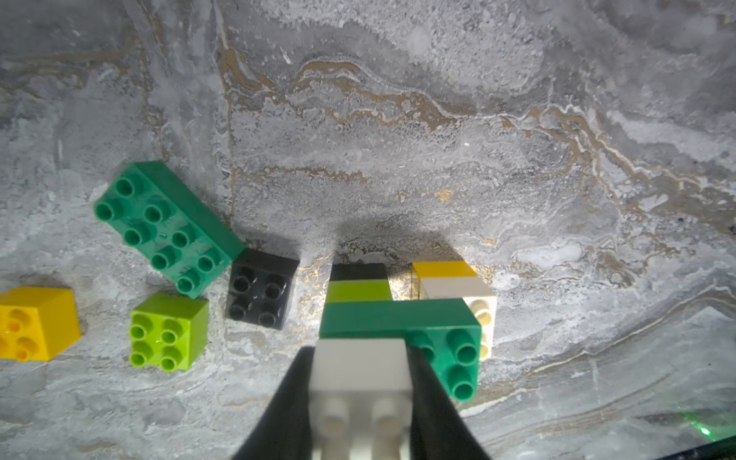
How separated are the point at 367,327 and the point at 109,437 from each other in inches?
8.70

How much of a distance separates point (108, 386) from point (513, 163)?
0.899ft

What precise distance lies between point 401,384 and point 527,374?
0.142m

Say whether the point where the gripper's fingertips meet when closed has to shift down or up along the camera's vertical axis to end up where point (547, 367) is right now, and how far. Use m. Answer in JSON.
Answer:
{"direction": "down", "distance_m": 0.037}

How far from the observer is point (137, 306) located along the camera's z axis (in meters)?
0.137

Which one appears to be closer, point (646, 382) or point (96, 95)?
point (96, 95)

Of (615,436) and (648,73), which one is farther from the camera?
(615,436)

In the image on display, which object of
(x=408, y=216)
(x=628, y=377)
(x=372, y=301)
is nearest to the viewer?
(x=372, y=301)

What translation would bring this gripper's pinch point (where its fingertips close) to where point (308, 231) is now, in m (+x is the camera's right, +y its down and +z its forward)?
(-0.030, -0.045, 0.044)

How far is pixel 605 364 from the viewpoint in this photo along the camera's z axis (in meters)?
0.163

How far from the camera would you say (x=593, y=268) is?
0.145 meters

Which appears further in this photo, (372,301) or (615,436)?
(615,436)

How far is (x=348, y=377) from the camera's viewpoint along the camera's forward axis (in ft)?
0.240

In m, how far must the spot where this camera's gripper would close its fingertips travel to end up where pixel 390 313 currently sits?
0.020

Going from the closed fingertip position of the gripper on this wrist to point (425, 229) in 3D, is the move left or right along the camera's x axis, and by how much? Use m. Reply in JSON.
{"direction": "right", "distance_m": 0.033}

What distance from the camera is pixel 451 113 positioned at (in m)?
0.124

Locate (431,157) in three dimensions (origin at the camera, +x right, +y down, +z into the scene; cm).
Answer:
(3.4, -2.9, 12.9)

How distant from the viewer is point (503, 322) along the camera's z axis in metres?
0.155

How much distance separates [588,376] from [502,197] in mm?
131

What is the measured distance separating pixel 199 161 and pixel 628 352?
27.0 cm

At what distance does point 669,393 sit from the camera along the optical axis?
169 mm

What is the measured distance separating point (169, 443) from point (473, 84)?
28.3cm

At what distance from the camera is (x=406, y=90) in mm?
121

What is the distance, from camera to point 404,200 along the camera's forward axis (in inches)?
5.31

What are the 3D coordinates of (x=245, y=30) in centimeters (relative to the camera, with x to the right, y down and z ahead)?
(-5.2, -7.9, 11.5)

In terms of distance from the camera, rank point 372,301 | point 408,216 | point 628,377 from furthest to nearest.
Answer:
point 628,377, point 408,216, point 372,301

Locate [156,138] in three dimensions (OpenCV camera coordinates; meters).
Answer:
(-0.101, -0.037, 0.127)
